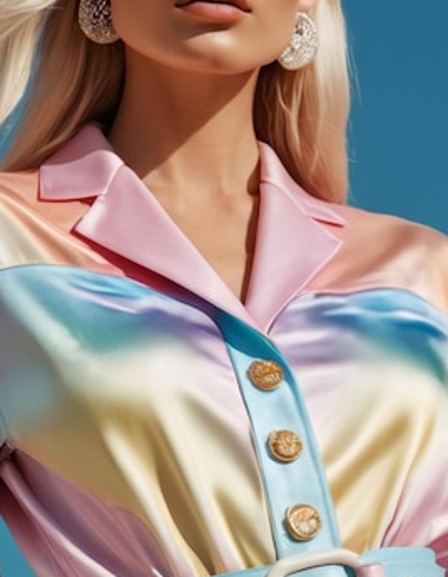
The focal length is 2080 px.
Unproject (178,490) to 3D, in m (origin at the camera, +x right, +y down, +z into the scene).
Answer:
(-0.06, 0.26, 2.68)

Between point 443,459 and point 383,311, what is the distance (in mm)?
239

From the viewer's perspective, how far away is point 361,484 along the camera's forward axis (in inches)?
109

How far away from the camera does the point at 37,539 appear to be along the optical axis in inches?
113

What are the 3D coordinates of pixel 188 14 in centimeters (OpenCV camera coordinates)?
(-5, -40, 299)

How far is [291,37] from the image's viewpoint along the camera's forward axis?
3.23 m

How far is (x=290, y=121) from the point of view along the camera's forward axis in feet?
11.1

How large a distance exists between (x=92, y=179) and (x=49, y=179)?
65mm

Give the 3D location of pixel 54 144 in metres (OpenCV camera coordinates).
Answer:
(-0.26, -0.22, 3.20)

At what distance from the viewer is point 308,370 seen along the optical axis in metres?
2.85

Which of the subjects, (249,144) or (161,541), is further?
(249,144)

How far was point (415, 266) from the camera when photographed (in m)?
3.12

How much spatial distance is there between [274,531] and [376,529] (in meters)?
0.18

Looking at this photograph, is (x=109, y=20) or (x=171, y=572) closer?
(x=171, y=572)

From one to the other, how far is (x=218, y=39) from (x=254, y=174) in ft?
0.96

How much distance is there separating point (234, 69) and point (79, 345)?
535 mm

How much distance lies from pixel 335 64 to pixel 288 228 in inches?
17.5

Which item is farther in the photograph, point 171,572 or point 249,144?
point 249,144

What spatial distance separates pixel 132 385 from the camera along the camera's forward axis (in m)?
2.71

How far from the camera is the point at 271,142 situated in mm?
3385

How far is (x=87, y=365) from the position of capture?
8.94ft
